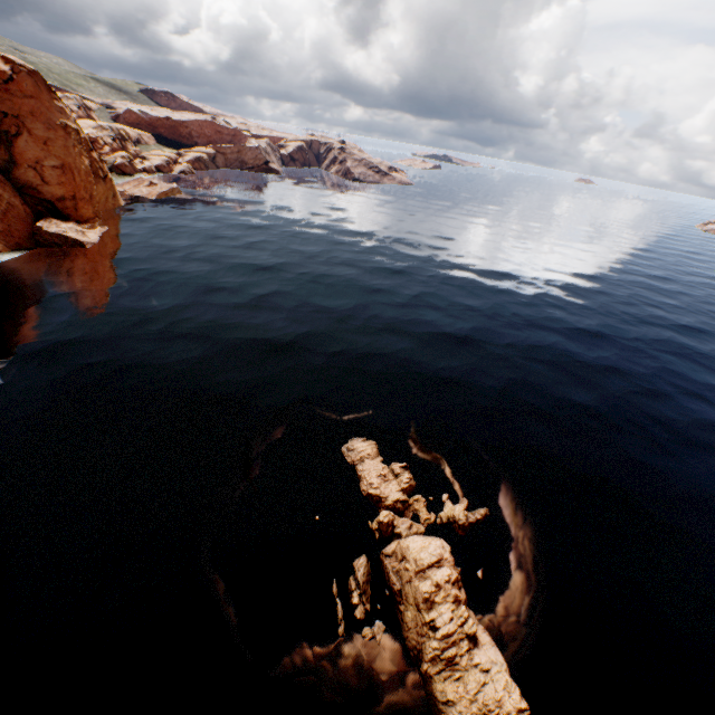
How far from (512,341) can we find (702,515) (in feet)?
72.1

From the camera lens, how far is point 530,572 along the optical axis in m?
19.2

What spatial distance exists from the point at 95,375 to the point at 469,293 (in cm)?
4536

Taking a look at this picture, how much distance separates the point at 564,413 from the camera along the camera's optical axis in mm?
31234

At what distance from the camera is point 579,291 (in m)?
59.7

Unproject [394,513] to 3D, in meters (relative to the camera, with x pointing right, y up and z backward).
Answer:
(2.19, -9.12, -20.92)

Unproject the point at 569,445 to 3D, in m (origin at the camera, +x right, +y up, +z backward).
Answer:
(16.55, -6.86, -27.95)

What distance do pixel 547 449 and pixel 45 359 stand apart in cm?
3962

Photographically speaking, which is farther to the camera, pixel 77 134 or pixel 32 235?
pixel 77 134

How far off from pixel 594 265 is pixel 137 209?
90262mm

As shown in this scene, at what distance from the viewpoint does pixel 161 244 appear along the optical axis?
170 feet

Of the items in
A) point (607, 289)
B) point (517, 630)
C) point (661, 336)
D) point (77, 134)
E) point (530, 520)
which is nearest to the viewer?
point (517, 630)

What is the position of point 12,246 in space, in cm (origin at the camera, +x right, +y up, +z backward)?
(-4148, 1338, -4303)

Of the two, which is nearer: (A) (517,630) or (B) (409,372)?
(A) (517,630)

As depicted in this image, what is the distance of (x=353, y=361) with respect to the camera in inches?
1321

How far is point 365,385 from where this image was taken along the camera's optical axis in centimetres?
3077

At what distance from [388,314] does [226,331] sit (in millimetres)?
18426

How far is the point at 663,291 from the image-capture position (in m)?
66.2

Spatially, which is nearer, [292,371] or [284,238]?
[292,371]

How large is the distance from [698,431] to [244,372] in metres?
40.2

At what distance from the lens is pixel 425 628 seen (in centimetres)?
1508

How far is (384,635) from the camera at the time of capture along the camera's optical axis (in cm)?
1600

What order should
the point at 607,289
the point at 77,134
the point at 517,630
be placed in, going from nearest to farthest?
1. the point at 517,630
2. the point at 77,134
3. the point at 607,289
